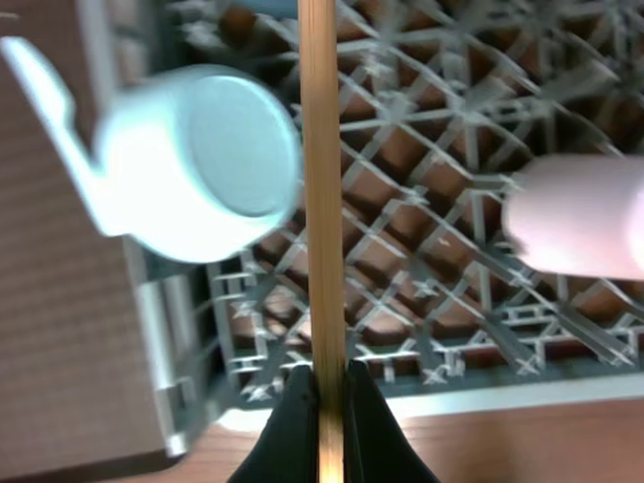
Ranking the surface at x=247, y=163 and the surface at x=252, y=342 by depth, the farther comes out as the surface at x=252, y=342.
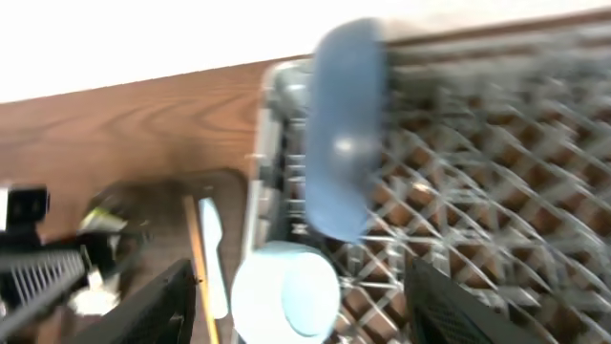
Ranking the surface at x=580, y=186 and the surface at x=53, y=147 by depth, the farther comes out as the surface at x=53, y=147.
